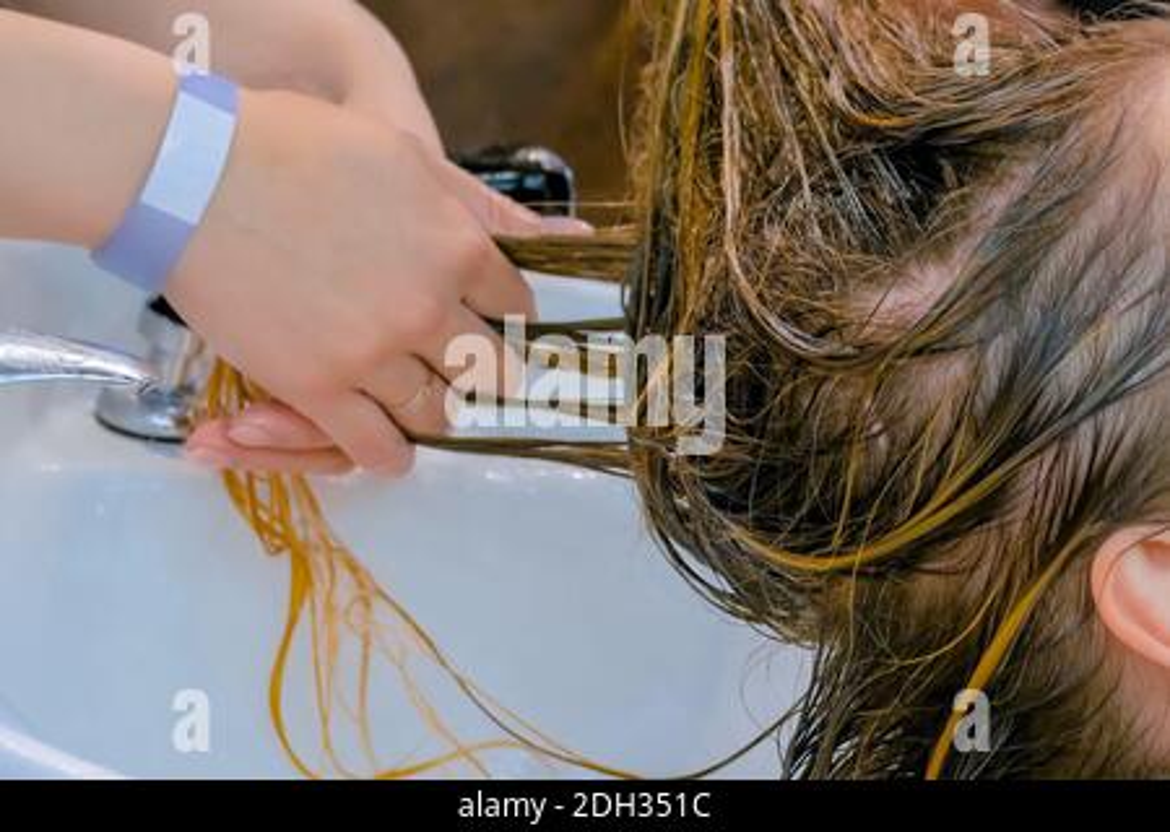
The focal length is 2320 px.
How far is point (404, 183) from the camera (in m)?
0.644
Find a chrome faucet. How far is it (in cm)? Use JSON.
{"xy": [165, 386], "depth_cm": 74.0}
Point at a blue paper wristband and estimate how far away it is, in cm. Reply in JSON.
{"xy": [175, 185], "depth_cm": 61.4}
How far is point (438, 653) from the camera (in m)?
0.737
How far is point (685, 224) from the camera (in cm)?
59.7
